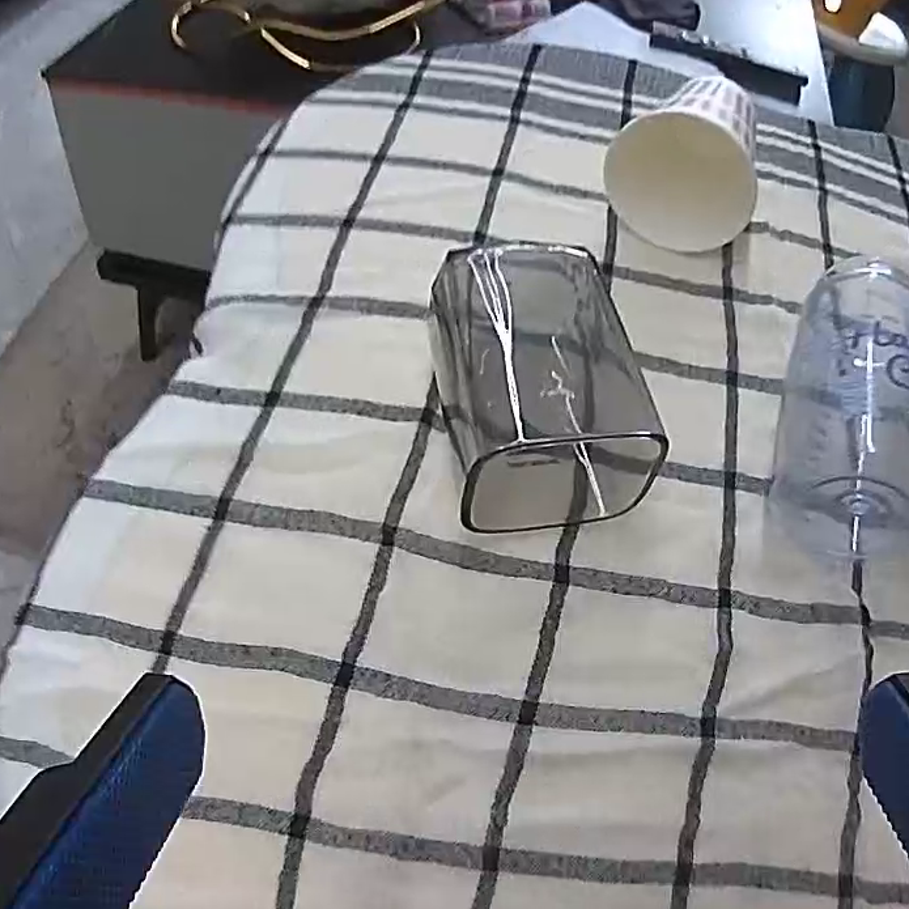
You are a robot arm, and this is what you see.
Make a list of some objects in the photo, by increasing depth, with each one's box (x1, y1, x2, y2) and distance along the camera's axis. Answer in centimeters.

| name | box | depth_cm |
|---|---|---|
| gray glass cup | [430, 243, 667, 534] | 25.2 |
| white paper cup | [603, 77, 757, 252] | 35.9 |

